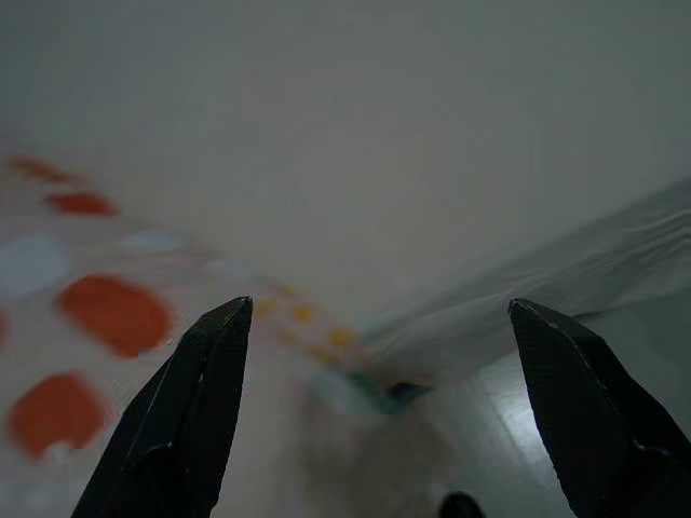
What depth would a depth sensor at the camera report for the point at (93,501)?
roughly 2.5 inches
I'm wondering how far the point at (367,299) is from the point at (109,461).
roughly 12.6 inches
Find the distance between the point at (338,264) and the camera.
roughly 15.5 inches
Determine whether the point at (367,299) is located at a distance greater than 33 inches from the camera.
no
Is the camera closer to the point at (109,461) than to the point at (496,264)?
yes
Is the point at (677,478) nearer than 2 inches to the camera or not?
no
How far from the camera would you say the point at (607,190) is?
roughly 15.1 inches
